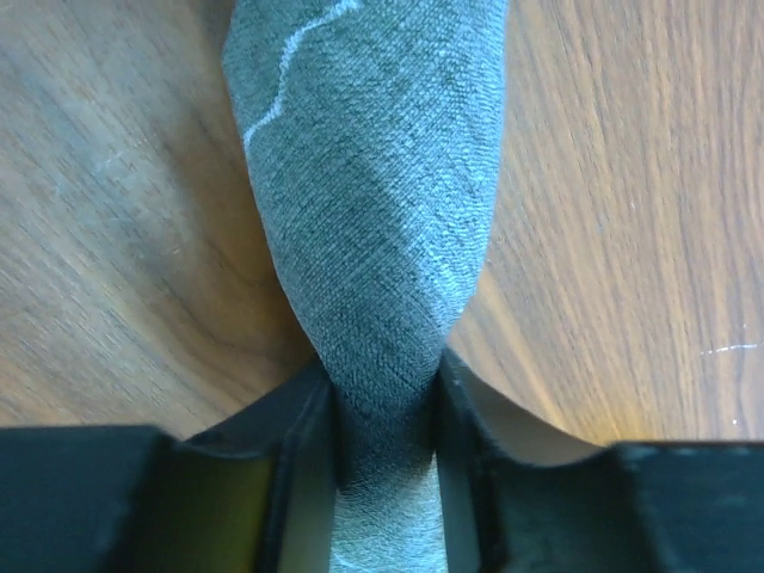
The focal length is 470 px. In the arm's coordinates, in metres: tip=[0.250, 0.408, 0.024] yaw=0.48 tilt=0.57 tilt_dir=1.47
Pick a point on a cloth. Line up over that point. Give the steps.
Cloth: at (370, 102)
Going straight down, the gripper lands at: (377, 335)
Gap right in the image ≈ -0.014 m
Gap up in the image ≈ 0.074 m
Image right, in the arm's axes = (cos(yaw), sin(yaw)) = (cos(0.48), sin(0.48)) = (0.887, 0.462)
Image up, in the arm's axes = (-sin(yaw), cos(yaw)) = (-0.462, 0.887)
Move = gap right × image right + gap up × image up = -0.014 × (0.887, 0.462) + 0.074 × (-0.462, 0.887) = (-0.047, 0.059) m
Goal = tip + move = (0.250, 0.408) + (-0.047, 0.059) = (0.203, 0.467) m
Length of the move = √((-0.047)² + 0.059²) = 0.075 m
Already lined up (within 0.02 m)? 0.075 ≥ 0.02, so no
